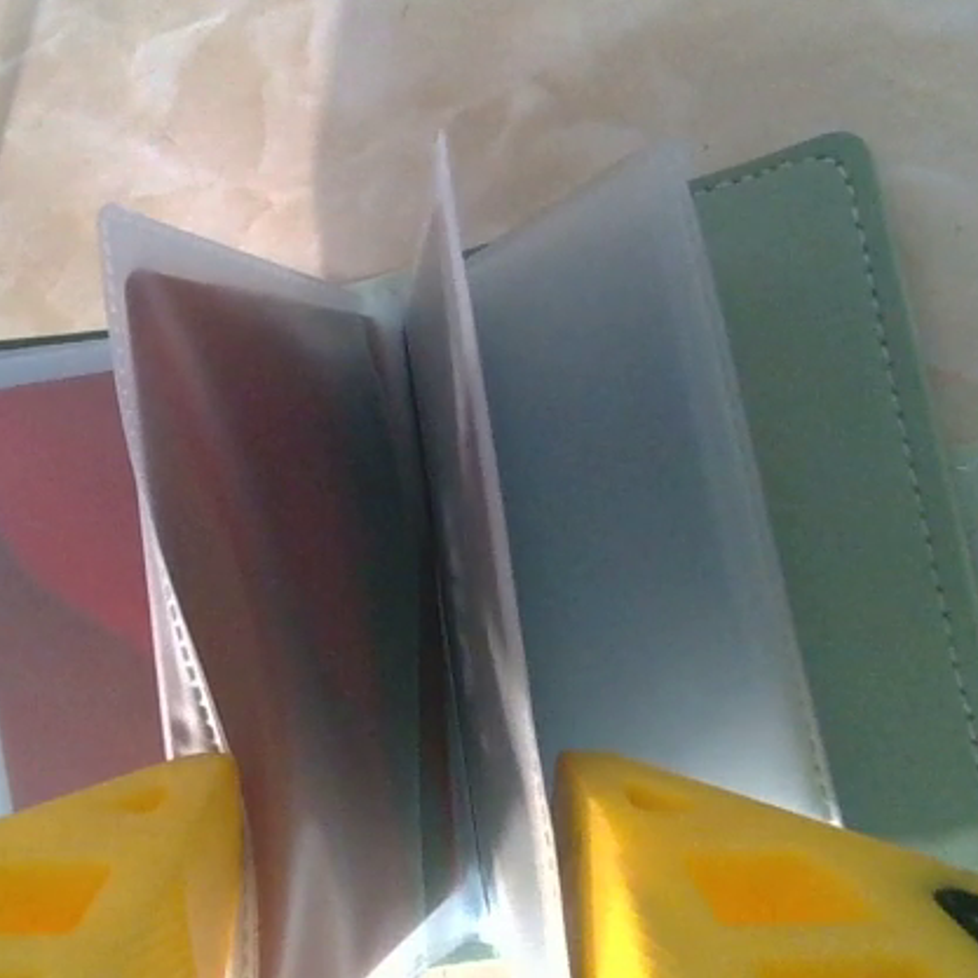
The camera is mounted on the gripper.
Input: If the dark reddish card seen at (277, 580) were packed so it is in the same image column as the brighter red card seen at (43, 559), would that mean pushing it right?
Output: no
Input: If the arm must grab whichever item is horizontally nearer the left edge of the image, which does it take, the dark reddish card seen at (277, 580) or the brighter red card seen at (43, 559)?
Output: the brighter red card
